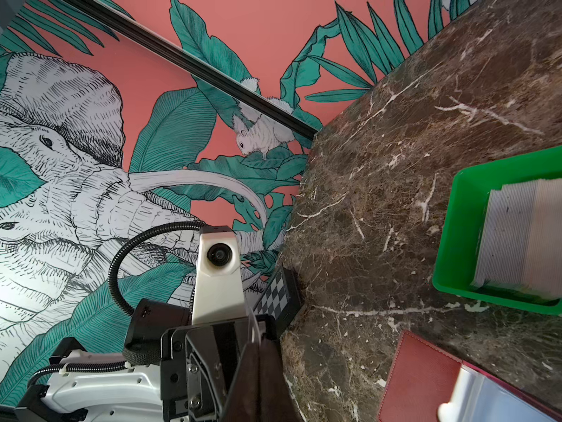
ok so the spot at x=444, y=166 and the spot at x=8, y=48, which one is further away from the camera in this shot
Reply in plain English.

Probably the spot at x=8, y=48.

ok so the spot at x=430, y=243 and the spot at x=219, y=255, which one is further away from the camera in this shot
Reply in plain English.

Probably the spot at x=430, y=243.

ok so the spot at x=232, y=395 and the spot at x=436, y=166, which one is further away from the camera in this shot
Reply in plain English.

Probably the spot at x=436, y=166.

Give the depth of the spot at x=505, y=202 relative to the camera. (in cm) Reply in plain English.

23.4 centimetres, roughly.

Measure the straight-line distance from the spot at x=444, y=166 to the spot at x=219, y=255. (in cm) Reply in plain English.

That's roughly 33.9 centimetres.

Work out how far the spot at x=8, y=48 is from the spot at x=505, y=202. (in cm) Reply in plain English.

Around 106.3 centimetres, point to point.

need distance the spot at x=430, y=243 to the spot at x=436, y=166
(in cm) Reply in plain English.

~11.3 centimetres

